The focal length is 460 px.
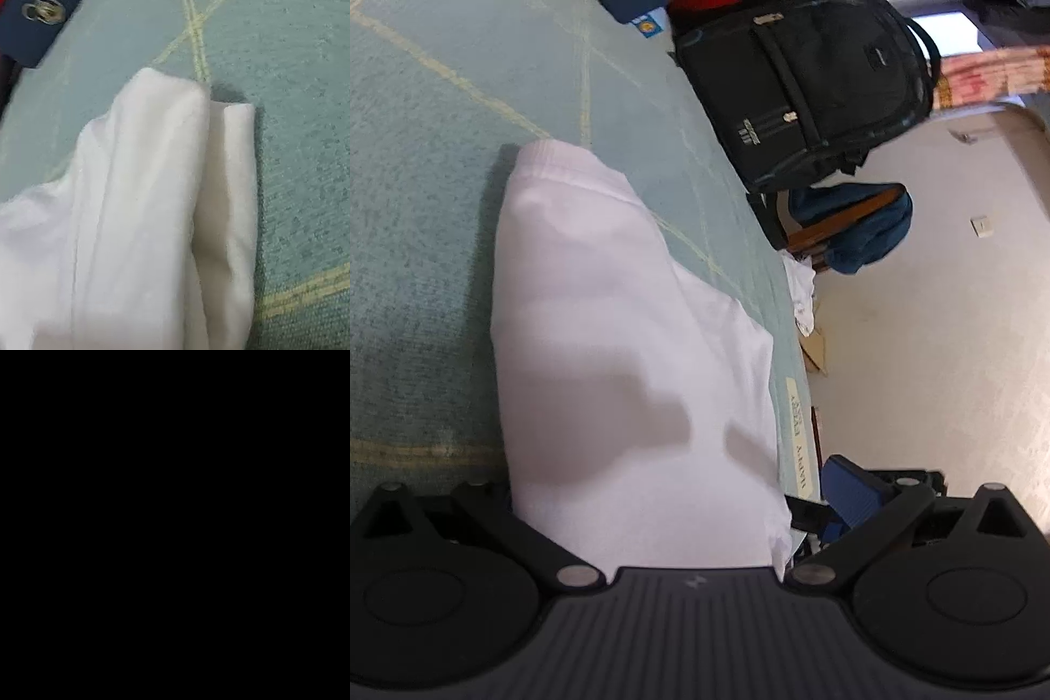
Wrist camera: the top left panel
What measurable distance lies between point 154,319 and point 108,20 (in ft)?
0.999

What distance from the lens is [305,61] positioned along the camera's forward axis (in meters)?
0.157

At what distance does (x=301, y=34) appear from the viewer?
6.49 inches

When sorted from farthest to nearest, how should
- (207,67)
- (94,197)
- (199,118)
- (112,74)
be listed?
(112,74) > (207,67) > (94,197) > (199,118)

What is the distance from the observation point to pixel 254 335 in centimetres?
12.6

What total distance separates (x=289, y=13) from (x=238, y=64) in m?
0.031

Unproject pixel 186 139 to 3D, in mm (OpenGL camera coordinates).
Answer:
(4, 11, -142)

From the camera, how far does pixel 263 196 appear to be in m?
0.148

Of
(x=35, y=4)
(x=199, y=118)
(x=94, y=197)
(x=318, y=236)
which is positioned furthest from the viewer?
(x=35, y=4)

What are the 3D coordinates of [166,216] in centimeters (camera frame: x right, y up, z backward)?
(-0.2, -1.1, -12.9)

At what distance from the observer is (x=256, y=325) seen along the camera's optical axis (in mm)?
127

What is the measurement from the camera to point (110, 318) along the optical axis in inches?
5.00

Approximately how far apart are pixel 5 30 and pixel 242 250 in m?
0.500

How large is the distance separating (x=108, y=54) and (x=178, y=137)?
205 mm

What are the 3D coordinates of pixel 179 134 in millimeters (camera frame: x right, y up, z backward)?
(2, 12, -143)

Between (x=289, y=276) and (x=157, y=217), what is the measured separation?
4.1cm

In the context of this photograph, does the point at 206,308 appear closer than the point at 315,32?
Yes

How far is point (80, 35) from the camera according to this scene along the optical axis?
0.429 metres

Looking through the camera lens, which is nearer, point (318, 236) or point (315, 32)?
point (318, 236)

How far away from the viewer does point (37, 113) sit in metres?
0.435

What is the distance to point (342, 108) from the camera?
0.448 feet

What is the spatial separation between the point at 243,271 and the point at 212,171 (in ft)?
0.111

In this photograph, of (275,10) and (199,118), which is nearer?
(199,118)
